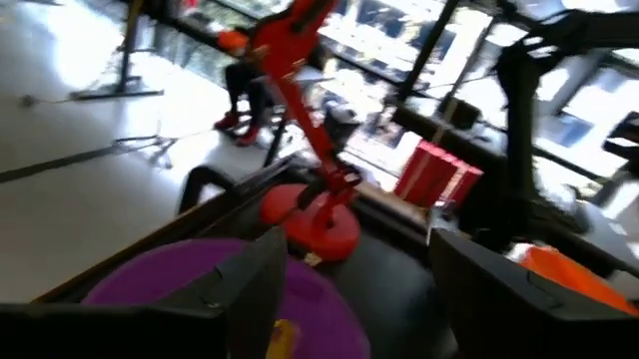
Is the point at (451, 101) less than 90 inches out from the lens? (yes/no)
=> Yes
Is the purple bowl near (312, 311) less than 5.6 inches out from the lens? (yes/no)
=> No
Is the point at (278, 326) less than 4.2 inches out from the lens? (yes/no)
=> No
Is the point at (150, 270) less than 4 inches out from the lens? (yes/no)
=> No
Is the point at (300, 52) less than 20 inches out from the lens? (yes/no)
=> Yes
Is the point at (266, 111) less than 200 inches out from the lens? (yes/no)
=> Yes
